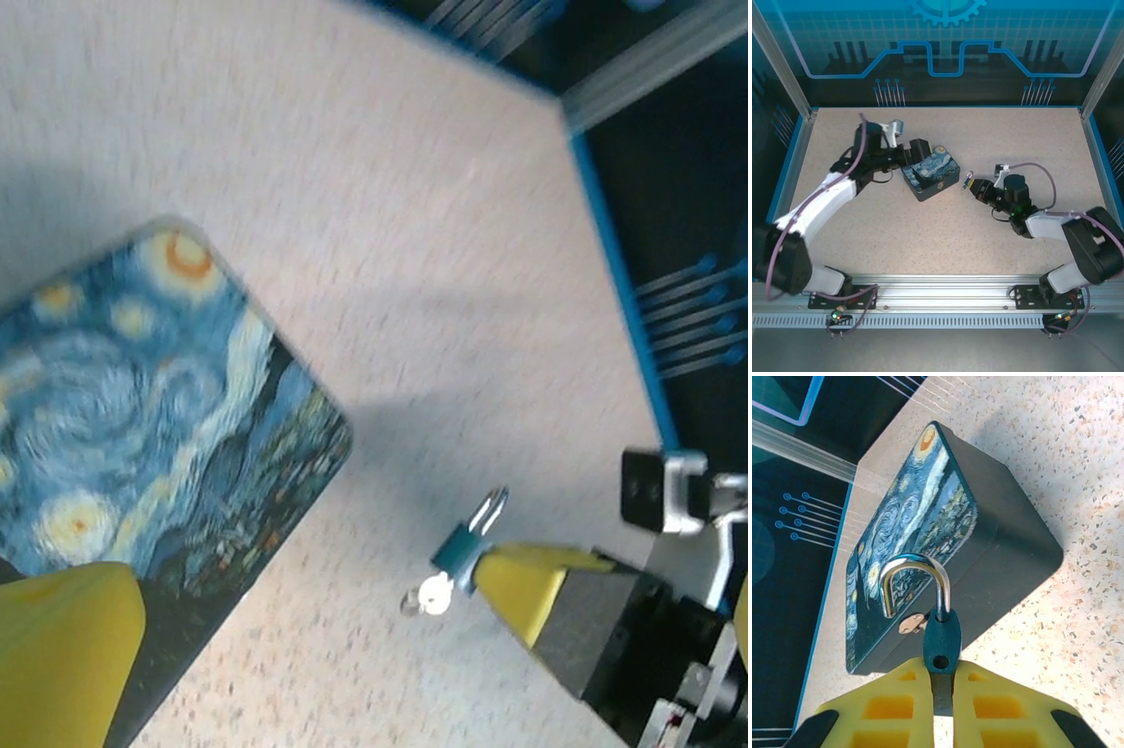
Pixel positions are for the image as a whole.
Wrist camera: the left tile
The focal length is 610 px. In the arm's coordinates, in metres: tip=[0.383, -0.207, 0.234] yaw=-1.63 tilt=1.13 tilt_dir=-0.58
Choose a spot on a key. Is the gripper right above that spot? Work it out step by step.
Key: at (433, 596)
Where the gripper would land: (29, 624)
Offset right in the image ≈ 0.133 m
Offset up in the image ≈ 0.015 m
Image right, in the arm's axes = (cos(yaw), sin(yaw)) = (cos(-1.63), sin(-1.63)) = (-0.059, -0.998)
Image up, in the arm's axes = (-sin(yaw), cos(yaw)) = (0.998, -0.059)
Move = offset right × image right + offset up × image up = 0.133 × (-0.059, -0.998) + 0.015 × (0.998, -0.059) = (0.007, -0.134) m
Goal = tip + move = (0.383, -0.207) + (0.007, -0.134) = (0.390, -0.341) m
Length of the move = √(0.007² + (-0.134)²) = 0.134 m
Lined up (within 0.02 m)? 0.134 ≥ 0.02, so no
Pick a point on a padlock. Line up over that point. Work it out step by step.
Padlock: at (466, 549)
Where the gripper would land: (29, 624)
Offset right in the image ≈ 0.139 m
Offset up in the image ≈ 0.035 m
Image right, in the arm's axes = (cos(yaw), sin(yaw)) = (cos(-1.63), sin(-1.63)) = (-0.059, -0.998)
Image up, in the arm's axes = (-sin(yaw), cos(yaw)) = (0.998, -0.059)
Move = offset right × image right + offset up × image up = 0.139 × (-0.059, -0.998) + 0.035 × (0.998, -0.059) = (0.027, -0.141) m
Goal = tip + move = (0.383, -0.207) + (0.027, -0.141) = (0.410, -0.348) m
Length of the move = √(0.027² + (-0.141)²) = 0.144 m
Lined up already (within 0.02 m)? 0.144 ≥ 0.02, so no
